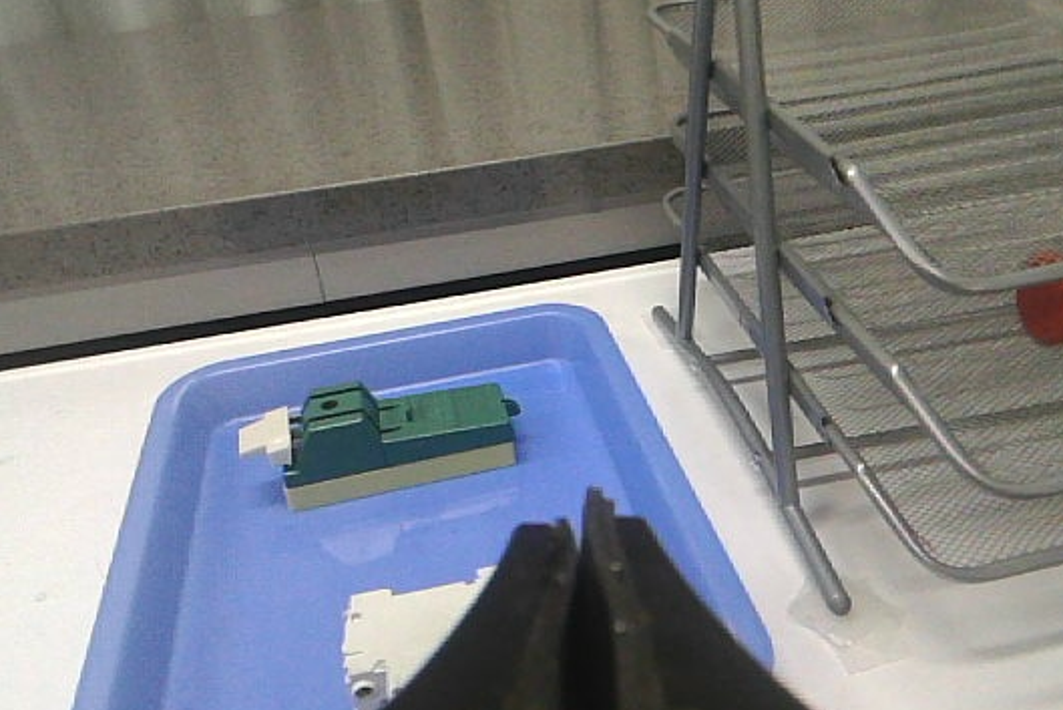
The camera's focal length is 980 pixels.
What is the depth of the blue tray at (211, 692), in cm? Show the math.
Actual span ≈ 26.6 cm
Edges: (89, 648), (673, 454)
Span in the image = √((673 − 89)² + (648 − 454)²) = 615 px
Depth = focal length × actual span ÷ span in the image = 980 × 26.6 ÷ 615 = 42.4 cm
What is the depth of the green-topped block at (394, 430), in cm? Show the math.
Actual span ≈ 12.9 cm
Edges: (271, 457), (516, 405)
Span in the image = √((516 − 271)² + (457 − 405)²) = 250 px
Depth = focal length × actual span ÷ span in the image = 980 × 12.9 ÷ 250 = 50.6 cm
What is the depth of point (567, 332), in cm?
60.7
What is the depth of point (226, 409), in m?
0.585
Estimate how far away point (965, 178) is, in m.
0.474
